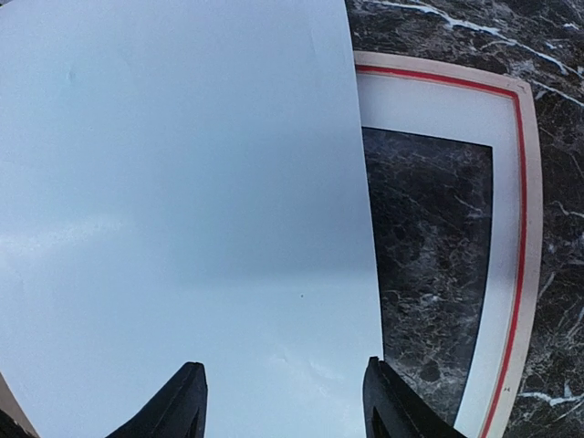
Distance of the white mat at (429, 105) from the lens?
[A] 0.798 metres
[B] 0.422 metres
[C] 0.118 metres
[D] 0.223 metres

D

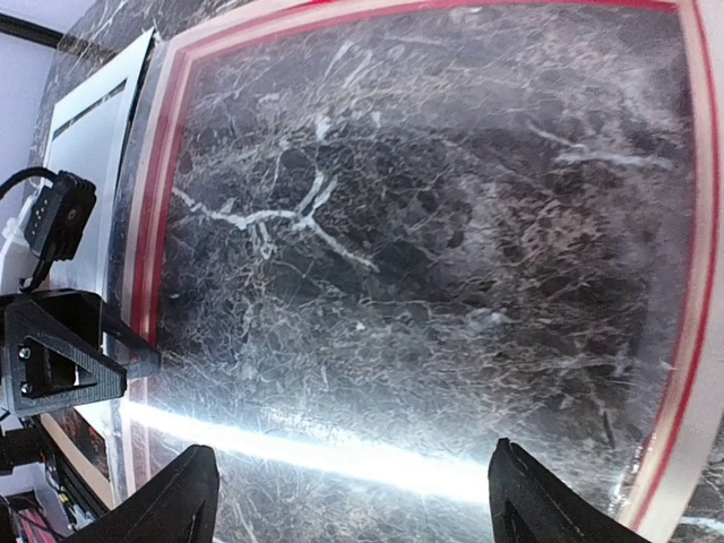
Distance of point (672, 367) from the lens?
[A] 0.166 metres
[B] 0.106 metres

B

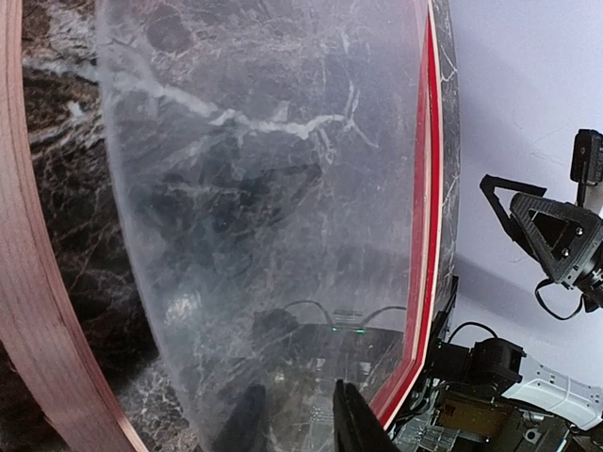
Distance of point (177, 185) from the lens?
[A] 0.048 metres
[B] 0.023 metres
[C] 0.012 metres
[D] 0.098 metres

D

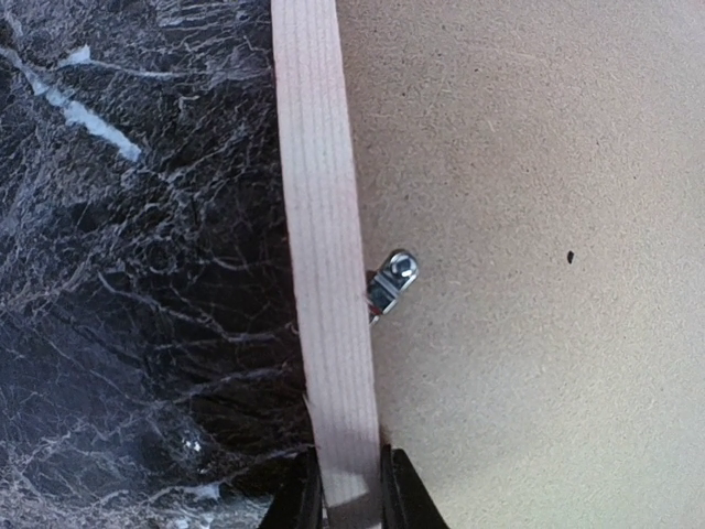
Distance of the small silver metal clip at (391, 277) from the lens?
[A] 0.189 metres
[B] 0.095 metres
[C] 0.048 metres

B

